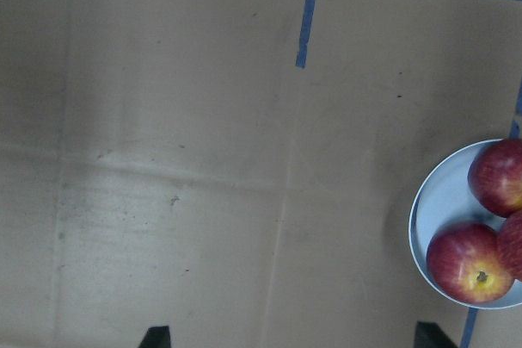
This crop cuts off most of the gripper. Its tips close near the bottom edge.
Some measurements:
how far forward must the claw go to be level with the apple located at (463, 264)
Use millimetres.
215 mm
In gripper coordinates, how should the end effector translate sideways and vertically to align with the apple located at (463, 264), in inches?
right 7.0 in, then down 1.4 in
